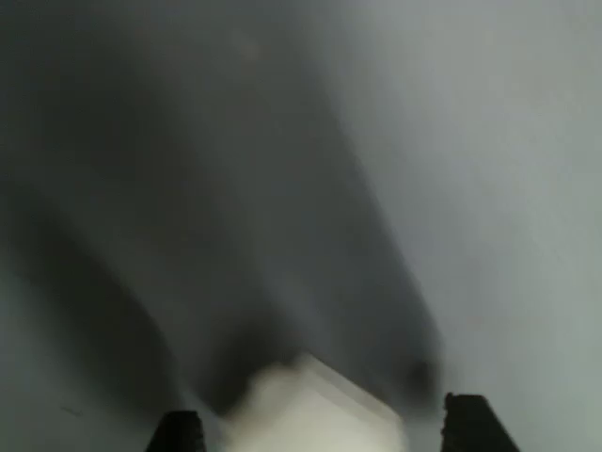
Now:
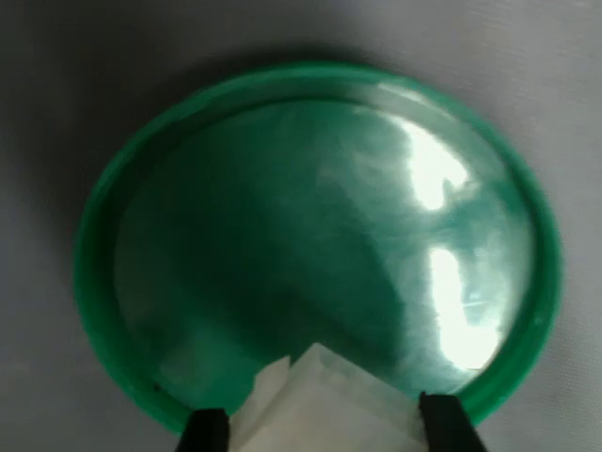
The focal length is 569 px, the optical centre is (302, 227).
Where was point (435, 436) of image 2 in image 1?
on the gripper
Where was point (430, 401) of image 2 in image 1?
on the gripper
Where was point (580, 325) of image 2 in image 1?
out of view
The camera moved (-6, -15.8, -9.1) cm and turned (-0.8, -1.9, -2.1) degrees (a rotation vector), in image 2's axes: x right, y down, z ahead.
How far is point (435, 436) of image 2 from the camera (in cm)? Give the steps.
Match in image 1: it moves with the camera, so can't triangulate
Estimated depth ~ 9.6 cm
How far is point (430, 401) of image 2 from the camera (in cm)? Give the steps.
Match in image 1: it moves with the camera, so can't triangulate
Estimated depth ~ 10.4 cm
